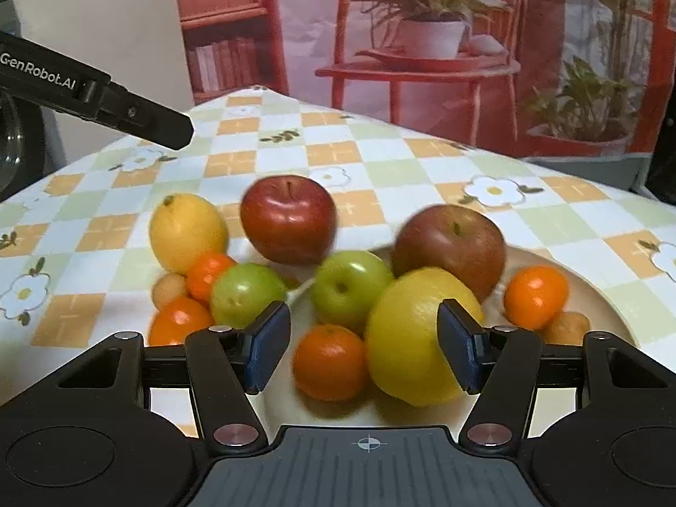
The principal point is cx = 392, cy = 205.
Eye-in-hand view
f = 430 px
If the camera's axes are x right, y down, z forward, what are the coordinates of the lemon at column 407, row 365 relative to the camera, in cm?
(1.8, 6.6, 17.2)
